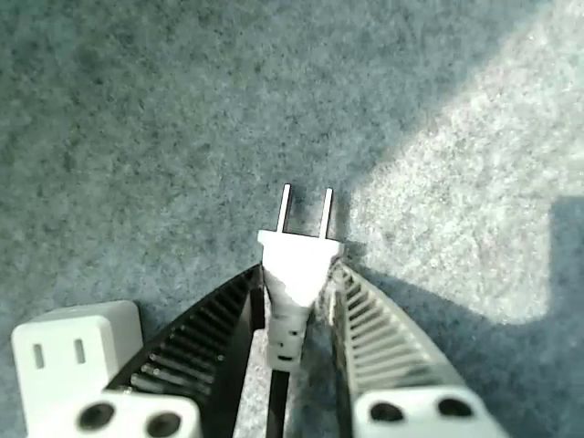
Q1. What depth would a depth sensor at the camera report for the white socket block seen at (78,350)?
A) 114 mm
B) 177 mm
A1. A)

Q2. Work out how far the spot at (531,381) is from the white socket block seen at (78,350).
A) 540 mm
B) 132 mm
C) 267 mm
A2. B)

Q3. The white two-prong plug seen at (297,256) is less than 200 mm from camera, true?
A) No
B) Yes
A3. B)

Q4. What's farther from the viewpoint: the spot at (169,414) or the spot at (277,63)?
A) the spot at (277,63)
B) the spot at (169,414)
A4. A)

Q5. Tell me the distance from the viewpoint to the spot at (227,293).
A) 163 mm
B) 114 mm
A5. B)

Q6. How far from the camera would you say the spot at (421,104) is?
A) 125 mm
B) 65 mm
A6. A)

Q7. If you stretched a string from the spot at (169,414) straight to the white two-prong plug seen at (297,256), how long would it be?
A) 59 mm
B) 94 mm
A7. A)

